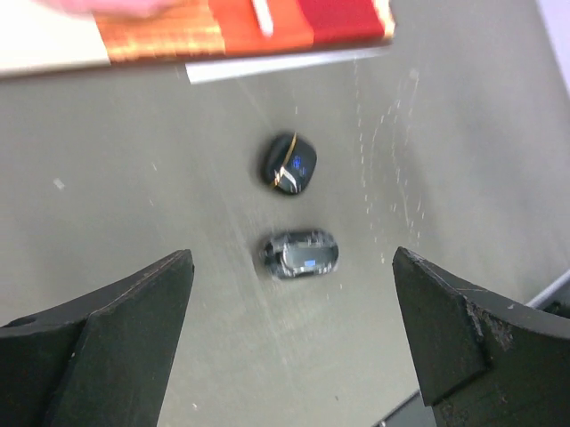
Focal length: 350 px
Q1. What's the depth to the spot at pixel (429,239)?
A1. 37.7 centimeters.

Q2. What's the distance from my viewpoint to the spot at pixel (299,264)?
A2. The depth is 28.0 centimeters.

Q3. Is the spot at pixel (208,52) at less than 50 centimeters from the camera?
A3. yes

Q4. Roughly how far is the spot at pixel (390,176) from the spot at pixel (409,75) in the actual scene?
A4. Straight line: 12.9 centimeters.

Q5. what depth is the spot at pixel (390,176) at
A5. 36.4 centimeters or so.

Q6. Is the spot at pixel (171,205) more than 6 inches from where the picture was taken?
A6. yes

